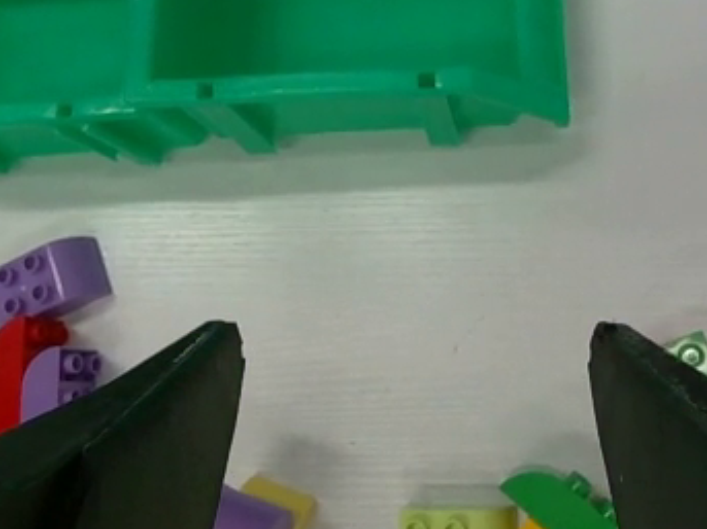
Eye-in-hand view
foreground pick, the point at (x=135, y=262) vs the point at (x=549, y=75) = point at (x=549, y=75)
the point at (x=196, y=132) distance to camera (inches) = 15.6
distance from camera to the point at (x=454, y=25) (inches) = 15.2
